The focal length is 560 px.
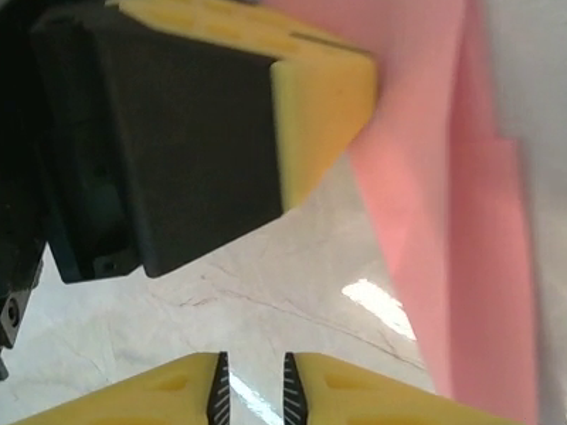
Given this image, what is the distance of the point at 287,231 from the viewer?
0.563ft

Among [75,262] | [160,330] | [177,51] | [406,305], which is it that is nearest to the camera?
[177,51]

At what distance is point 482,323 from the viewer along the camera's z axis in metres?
0.137

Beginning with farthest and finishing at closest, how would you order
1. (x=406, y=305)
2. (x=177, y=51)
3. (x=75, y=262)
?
(x=406, y=305) → (x=75, y=262) → (x=177, y=51)

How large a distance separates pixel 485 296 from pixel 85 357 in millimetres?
200

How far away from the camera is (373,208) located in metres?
0.151

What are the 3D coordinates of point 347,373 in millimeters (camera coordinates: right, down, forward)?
(9, 23, 83)

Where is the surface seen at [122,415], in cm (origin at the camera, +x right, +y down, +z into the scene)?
(-2.0, 2.6, 7.1)

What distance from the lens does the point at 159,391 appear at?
0.077 m

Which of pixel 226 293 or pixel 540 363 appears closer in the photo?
pixel 540 363

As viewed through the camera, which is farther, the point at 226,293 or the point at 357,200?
the point at 226,293

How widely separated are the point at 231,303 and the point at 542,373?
9.8 cm

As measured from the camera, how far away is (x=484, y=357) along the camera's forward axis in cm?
13.8

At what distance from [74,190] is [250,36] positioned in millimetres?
51

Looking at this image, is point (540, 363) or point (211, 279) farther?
point (211, 279)

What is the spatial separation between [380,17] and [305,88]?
0.138 feet

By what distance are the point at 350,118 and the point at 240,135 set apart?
32mm

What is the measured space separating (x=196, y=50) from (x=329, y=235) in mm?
76

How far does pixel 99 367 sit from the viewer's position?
0.260 m

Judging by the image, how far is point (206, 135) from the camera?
111mm

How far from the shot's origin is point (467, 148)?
132 mm

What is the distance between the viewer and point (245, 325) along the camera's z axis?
0.624 ft

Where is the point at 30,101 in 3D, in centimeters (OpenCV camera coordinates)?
(-5.1, -2.2, 10.7)
